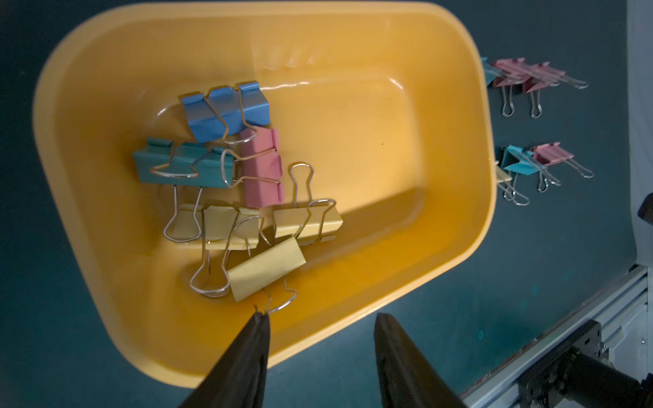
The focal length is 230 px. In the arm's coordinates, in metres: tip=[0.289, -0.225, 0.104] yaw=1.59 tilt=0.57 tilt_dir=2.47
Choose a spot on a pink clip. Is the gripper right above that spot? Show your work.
Pink clip: pixel (264, 193)
Going straight down, the gripper lands at: (287, 273)
Offset right in the picture ≈ -0.014 m
Offset up in the picture ≈ 0.051 m
Picture right, in the arm's axes = (cos(yaw), sin(yaw)) = (cos(1.59), sin(1.59)) = (-0.019, 1.000)
Picture up, in the arm's axes = (-sin(yaw), cos(yaw)) = (-1.000, -0.019)
Move = offset right × picture right + offset up × picture up = -0.014 × (-0.019, 1.000) + 0.051 × (-1.000, -0.019) = (-0.051, -0.015) m
Target = tip + move = (0.289, -0.225) + (-0.051, -0.015) = (0.238, -0.240) m
Distance to move = √((-0.051)² + (-0.015)²) = 0.053 m
Lined up (within 0.02 m)? 0.053 ≥ 0.02, so no
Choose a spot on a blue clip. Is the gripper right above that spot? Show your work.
Blue clip: pixel (205, 109)
Going straight down, the gripper lands at: (287, 273)
Offset right in the picture ≈ -0.049 m
Offset up in the picture ≈ 0.101 m
Picture right, in the arm's axes = (cos(yaw), sin(yaw)) = (cos(1.59), sin(1.59)) = (-0.019, 1.000)
Picture up, in the arm's axes = (-sin(yaw), cos(yaw)) = (-1.000, -0.019)
Move = offset right × picture right + offset up × picture up = -0.049 × (-0.019, 1.000) + 0.101 × (-1.000, -0.019) = (-0.100, -0.051) m
Target = tip + move = (0.289, -0.225) + (-0.100, -0.051) = (0.189, -0.276) m
Distance to move = √((-0.100)² + (-0.051)²) = 0.112 m
Lined up (within 0.02 m)? 0.112 ≥ 0.02, so no
